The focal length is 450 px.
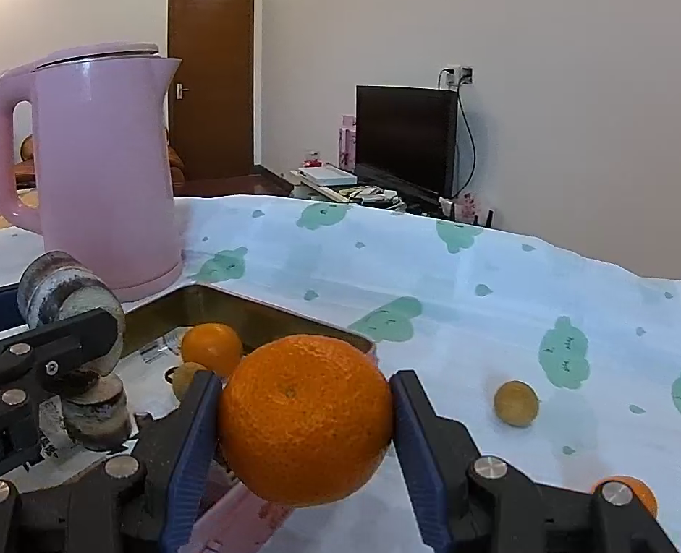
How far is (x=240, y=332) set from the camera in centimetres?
29.7

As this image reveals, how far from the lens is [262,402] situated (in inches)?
3.99

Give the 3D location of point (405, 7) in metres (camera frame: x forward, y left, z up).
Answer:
(1.907, -0.350, 1.331)

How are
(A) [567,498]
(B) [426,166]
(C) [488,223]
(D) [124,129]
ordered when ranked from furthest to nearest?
(B) [426,166]
(C) [488,223]
(D) [124,129]
(A) [567,498]

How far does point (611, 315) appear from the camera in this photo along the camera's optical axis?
1.028 feet

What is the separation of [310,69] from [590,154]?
2.305m

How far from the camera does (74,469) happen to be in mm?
185

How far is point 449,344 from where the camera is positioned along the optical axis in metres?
0.327

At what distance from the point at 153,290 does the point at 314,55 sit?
9.766ft

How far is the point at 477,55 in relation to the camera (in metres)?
1.584

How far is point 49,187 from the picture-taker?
32.3 cm

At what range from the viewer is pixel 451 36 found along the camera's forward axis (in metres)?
1.689

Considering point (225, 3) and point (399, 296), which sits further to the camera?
point (225, 3)

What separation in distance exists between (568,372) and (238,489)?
25.6 centimetres

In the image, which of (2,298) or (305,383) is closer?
(305,383)

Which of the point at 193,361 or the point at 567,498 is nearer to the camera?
the point at 567,498

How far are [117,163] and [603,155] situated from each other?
1.362 metres

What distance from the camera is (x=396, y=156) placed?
198.9 centimetres

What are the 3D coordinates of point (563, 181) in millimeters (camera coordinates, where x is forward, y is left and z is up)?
(1347, -759, 313)

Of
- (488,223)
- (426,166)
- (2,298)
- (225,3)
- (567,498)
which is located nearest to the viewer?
(567,498)

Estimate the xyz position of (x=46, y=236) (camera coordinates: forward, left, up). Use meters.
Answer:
(0.346, 0.270, 0.036)

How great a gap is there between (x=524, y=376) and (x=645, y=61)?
1.235 metres

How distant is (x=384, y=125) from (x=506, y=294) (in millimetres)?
1829
